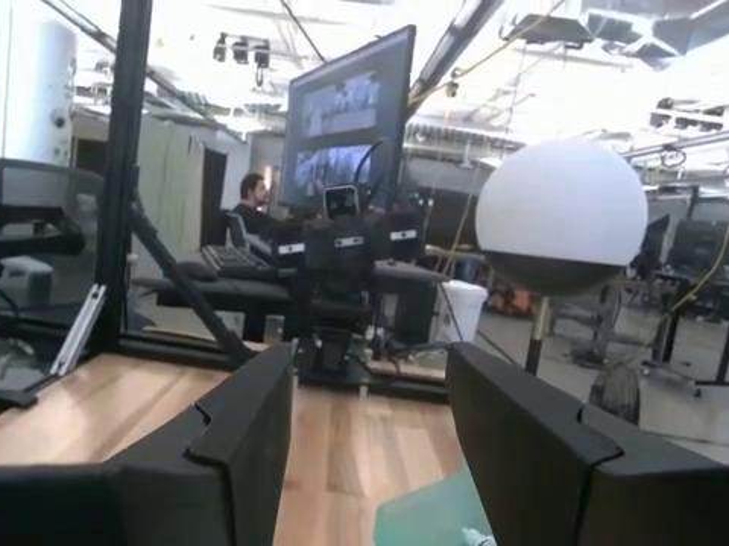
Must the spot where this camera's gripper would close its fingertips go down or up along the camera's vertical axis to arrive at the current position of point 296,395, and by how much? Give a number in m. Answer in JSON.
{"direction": "down", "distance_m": 0.159}

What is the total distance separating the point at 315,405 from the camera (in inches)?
27.00

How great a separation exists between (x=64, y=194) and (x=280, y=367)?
232.4 cm

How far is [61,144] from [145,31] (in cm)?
362.2

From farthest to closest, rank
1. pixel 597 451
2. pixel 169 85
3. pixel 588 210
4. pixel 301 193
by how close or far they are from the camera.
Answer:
pixel 169 85, pixel 301 193, pixel 588 210, pixel 597 451

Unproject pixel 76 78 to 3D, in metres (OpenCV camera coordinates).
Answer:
(-2.306, -1.565, 3.755)

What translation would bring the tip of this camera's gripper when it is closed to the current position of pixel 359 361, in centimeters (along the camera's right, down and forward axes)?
(-1.1, 12.2, 67.9)

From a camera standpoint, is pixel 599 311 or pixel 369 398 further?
pixel 599 311

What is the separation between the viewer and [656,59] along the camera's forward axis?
4.427 metres

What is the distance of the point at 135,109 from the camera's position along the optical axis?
27.82 inches

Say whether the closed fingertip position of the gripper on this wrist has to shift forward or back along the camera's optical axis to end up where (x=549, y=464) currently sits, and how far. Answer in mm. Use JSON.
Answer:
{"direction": "back", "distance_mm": 40}

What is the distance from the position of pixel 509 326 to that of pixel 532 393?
17.330 ft

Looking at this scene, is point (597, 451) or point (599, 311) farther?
point (599, 311)

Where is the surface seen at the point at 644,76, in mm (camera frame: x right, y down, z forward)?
(2565, -1810, 4746)

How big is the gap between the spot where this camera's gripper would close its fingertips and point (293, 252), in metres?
0.513

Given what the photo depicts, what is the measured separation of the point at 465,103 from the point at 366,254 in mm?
4501

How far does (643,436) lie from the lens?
0.068 metres

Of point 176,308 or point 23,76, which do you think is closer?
point 176,308

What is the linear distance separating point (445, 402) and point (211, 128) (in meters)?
4.460

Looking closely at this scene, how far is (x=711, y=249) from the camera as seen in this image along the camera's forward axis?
463.9 cm

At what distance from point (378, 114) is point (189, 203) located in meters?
3.669

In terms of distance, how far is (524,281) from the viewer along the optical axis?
633 millimetres

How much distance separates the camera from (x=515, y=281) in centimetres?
64.2

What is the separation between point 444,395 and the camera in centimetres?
78.4

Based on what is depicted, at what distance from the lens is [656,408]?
3637 millimetres

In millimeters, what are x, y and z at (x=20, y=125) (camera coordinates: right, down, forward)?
(-2548, -1099, 3433)

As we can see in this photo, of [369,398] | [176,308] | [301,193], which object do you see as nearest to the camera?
[369,398]
